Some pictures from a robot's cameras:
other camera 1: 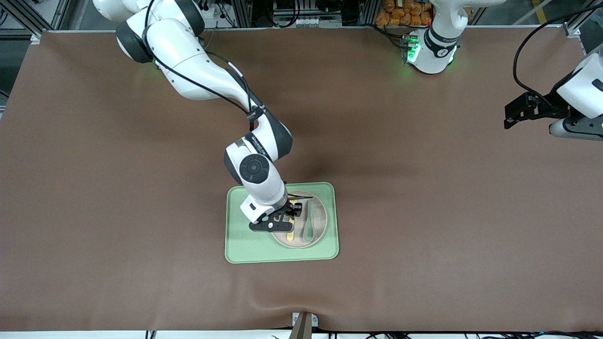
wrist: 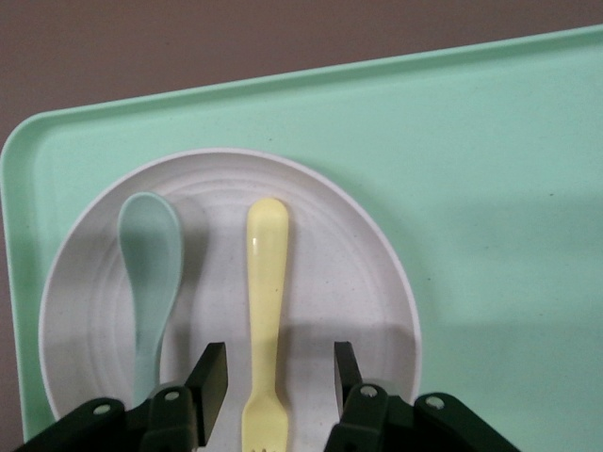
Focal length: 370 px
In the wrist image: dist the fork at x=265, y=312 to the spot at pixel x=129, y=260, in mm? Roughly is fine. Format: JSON {"answer_mm": 80}
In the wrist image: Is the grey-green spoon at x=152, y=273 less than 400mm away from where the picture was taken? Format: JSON {"answer": true}
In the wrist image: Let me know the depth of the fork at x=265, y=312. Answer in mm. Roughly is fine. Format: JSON {"answer_mm": 189}
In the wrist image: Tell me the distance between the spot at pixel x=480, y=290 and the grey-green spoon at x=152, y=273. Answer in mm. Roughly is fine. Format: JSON {"answer_mm": 175}
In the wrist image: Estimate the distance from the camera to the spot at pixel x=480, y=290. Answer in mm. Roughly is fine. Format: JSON {"answer_mm": 189}
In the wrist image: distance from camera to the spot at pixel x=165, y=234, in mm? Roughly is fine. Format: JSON {"answer_mm": 196}
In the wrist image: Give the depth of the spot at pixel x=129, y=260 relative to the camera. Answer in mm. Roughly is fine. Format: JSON {"answer_mm": 198}
